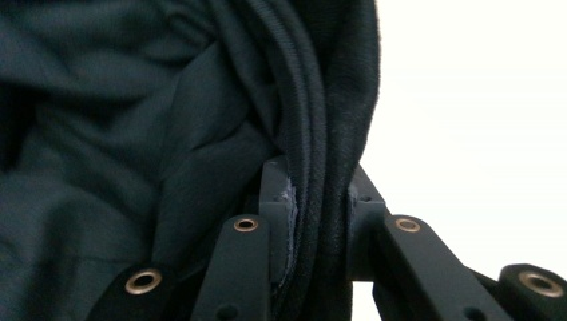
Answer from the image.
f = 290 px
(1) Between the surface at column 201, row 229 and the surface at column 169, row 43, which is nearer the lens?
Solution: The surface at column 201, row 229.
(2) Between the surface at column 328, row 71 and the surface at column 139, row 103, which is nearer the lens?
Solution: The surface at column 328, row 71.
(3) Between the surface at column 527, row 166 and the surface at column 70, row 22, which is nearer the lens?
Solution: The surface at column 70, row 22.
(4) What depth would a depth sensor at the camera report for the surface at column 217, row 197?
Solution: 106 millimeters.
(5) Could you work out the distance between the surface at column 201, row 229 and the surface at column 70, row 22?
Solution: 103 millimeters.
